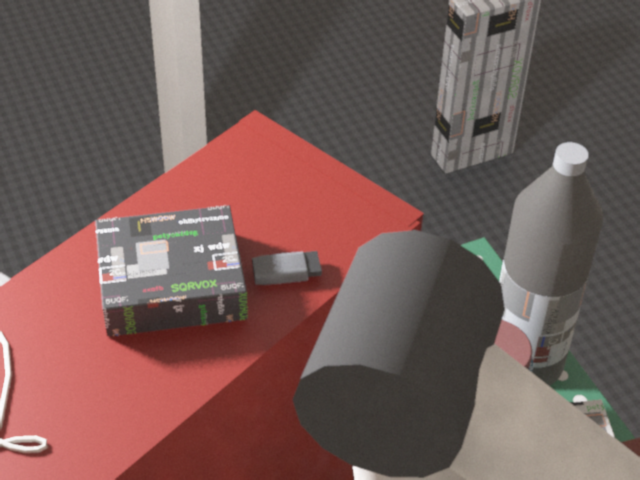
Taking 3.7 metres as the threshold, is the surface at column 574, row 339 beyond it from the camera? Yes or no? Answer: no
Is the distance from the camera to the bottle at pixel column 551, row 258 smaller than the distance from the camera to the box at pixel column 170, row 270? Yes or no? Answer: no
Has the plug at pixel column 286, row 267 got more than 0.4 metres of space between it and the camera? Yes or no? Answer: yes
